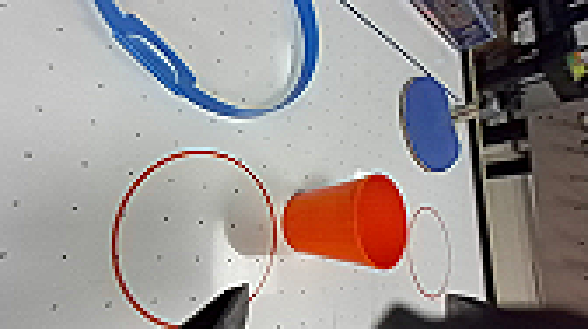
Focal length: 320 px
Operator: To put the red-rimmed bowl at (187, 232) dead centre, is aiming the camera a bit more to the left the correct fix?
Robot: Yes.
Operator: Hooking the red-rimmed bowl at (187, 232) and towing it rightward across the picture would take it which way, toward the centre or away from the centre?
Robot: Toward the centre.
